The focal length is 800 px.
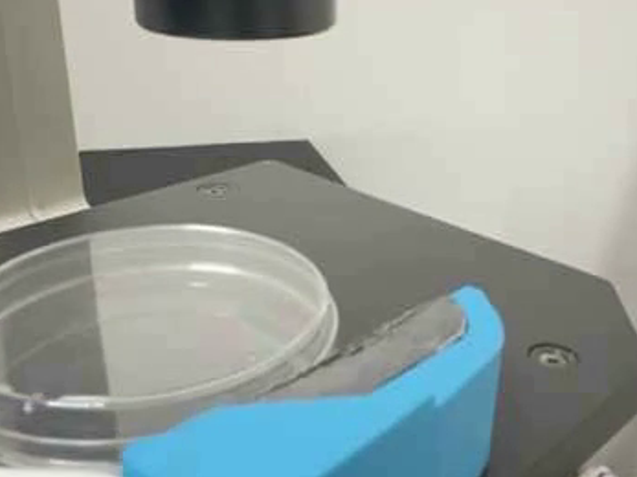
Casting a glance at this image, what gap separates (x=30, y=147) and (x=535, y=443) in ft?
0.73

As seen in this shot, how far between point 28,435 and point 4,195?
0.16 m

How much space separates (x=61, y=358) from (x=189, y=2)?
0.08m

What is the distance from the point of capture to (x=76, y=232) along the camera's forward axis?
253 millimetres

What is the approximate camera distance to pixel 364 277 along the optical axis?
222 mm

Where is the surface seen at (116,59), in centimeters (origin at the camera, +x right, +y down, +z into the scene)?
(-20.2, -18.1, 81.8)

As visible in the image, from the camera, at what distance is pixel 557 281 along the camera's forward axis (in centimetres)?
21.7

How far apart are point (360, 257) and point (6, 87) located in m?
0.15

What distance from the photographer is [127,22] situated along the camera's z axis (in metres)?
0.80

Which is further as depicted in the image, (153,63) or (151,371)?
(153,63)

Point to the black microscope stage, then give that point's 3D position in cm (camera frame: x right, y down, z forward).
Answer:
[520,299], at (5.3, 1.6, 20.8)

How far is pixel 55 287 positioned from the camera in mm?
214

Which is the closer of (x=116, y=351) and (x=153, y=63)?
(x=116, y=351)

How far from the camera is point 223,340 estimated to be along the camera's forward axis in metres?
0.19

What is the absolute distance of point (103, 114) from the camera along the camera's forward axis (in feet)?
2.75

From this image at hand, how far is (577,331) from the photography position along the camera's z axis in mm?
194

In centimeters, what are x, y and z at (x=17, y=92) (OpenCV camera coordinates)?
(-10.8, -5.3, 29.7)

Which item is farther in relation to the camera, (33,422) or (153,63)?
(153,63)

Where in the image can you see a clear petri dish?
[134, 325]
